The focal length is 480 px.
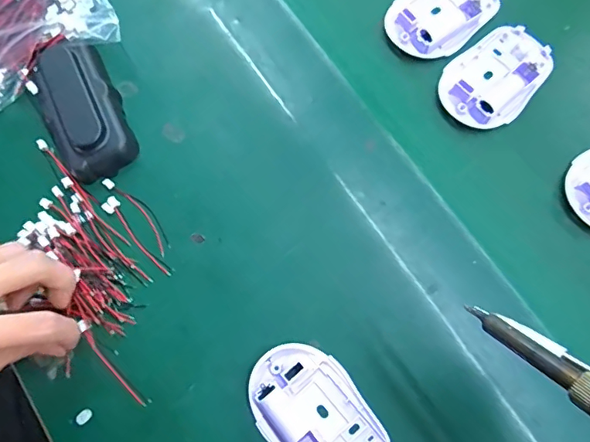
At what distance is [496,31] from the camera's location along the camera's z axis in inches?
14.69

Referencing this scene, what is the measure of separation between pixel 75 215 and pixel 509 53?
344mm

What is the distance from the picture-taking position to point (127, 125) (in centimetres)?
35.5

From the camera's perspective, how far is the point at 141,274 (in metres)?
0.331

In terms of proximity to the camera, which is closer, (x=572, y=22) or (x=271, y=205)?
(x=271, y=205)

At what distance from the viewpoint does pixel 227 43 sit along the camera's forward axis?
37.1 cm

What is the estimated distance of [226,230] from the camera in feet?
1.113

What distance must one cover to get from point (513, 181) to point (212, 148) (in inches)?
8.64

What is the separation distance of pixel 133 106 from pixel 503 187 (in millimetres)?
280

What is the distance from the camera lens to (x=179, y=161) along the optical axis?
0.351 meters

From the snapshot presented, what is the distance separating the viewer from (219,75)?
36.4 centimetres

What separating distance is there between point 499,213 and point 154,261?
24.6cm

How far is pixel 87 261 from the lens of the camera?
0.327 metres

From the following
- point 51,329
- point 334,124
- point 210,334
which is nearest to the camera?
point 51,329

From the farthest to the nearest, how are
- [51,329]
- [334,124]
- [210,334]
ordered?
[334,124], [210,334], [51,329]

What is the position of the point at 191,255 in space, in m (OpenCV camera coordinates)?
(-0.072, 0.024, 0.334)

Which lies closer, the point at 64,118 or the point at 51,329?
the point at 51,329

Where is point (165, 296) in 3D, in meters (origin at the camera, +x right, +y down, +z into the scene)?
(-0.088, 0.051, 0.327)

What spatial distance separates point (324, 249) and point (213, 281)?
0.259ft

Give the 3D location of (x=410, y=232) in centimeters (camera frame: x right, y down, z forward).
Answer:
(8.0, 0.8, 33.3)

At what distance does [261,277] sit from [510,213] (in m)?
0.182

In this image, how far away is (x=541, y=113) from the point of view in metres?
0.356

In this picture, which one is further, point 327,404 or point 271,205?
point 271,205
